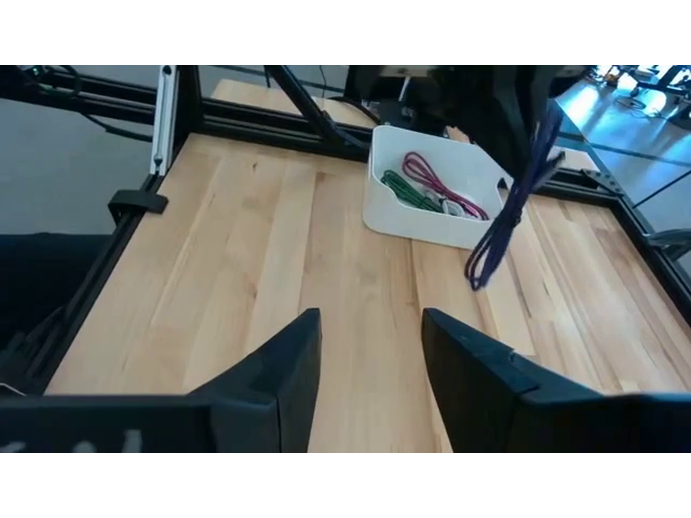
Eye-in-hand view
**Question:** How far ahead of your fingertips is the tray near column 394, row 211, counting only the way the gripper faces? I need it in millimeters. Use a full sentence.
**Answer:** Depth-wise, along the approach, the tray near column 394, row 211 lies in front of the fingers by 333 millimetres.

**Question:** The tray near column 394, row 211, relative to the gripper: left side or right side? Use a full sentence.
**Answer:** The side of the gripper that the tray near column 394, row 211 is on is the right.

